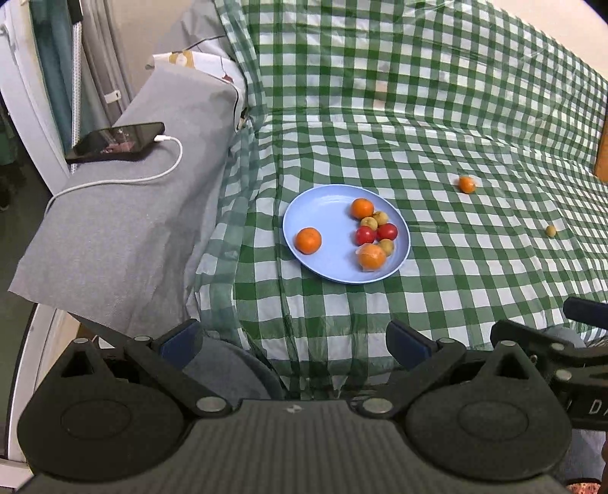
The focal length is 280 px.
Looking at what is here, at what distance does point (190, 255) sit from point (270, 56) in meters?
0.521

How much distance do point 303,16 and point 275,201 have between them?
48.7 cm

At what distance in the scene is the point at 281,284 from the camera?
0.370m

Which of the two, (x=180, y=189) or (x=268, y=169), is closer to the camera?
(x=180, y=189)

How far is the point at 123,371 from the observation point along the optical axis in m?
0.079

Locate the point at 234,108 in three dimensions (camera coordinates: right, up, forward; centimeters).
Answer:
(-13.2, 31.2, 54.5)

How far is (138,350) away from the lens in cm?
8.1

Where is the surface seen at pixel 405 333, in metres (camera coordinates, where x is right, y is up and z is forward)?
(0.049, -0.035, 0.116)

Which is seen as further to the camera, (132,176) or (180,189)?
(180,189)

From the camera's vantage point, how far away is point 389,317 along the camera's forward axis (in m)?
0.353

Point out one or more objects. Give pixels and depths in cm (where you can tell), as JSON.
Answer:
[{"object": "black phone", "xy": [116, 142], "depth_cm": 30.5}, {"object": "light blue plate", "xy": [326, 212], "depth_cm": 45.5}, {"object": "grey covered armrest", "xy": [125, 228], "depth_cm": 26.0}, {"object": "small yellowish fruit", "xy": [550, 230]}]

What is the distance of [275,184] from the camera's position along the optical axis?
474mm

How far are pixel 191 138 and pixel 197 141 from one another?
1.2 cm

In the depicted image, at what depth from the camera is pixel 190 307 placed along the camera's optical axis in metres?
0.325

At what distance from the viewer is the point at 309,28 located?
52.1cm

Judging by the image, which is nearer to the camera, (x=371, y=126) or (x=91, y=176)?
(x=91, y=176)

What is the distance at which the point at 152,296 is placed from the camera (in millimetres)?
268

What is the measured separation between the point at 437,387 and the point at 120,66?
1.137m
